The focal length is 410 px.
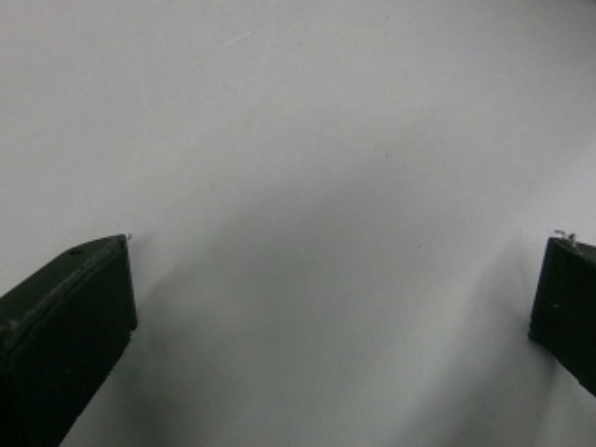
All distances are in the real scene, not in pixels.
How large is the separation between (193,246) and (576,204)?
119 mm

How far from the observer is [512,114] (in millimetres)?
141

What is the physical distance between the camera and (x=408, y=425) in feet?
0.343

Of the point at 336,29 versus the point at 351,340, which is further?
the point at 336,29

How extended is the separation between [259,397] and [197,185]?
0.065 metres

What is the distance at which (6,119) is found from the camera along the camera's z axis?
0.458 ft

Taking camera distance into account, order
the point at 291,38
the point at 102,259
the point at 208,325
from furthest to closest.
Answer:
the point at 291,38 → the point at 208,325 → the point at 102,259

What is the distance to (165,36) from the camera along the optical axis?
15.5cm

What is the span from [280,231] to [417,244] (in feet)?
0.135

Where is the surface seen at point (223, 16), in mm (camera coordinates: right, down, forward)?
(-30, -83, 162)

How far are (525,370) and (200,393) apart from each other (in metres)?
0.080

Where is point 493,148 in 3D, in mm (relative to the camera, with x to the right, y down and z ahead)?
(65, -25, 136)

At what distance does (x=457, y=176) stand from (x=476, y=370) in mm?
59

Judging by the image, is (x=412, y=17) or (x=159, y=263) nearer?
(x=159, y=263)

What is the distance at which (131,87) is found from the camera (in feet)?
0.477

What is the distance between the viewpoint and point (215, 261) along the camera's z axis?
12.0cm

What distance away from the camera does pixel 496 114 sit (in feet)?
0.463

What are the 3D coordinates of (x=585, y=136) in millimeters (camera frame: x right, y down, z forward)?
(97, -29, 137)

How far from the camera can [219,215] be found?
0.125 metres

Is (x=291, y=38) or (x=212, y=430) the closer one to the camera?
(x=212, y=430)

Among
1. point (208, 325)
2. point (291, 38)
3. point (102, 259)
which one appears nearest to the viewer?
point (102, 259)

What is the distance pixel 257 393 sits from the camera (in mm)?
107

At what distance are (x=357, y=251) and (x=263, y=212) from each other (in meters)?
0.031
